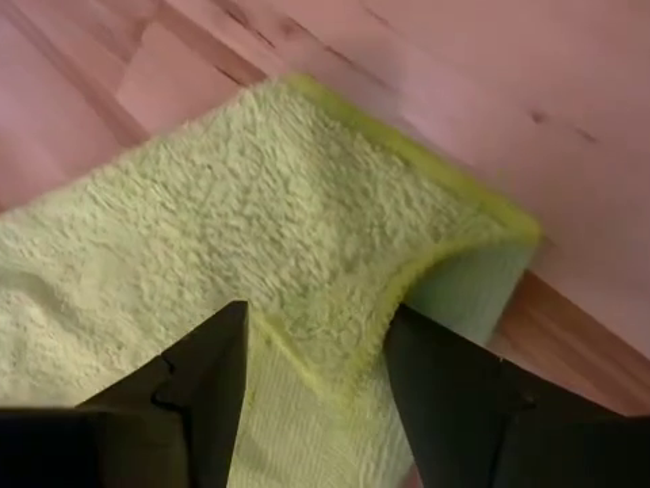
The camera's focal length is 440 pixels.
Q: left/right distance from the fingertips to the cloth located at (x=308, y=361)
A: left 0.3 centimeters
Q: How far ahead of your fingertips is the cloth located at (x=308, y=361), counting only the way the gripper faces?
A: 1.2 centimeters
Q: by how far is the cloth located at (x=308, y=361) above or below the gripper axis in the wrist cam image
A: down 1.9 centimeters
